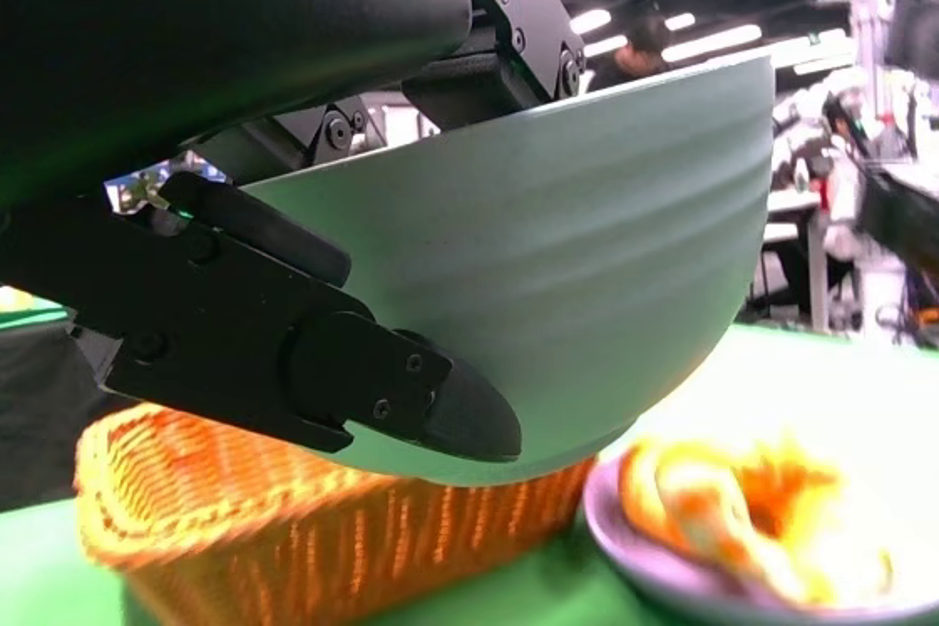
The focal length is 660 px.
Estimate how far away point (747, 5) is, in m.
5.965
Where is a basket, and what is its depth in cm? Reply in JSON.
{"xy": [277, 528], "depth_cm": 27.0}
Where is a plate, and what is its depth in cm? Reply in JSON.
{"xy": [928, 579], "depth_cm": 27.5}
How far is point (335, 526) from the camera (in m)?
0.288
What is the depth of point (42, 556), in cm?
40.7
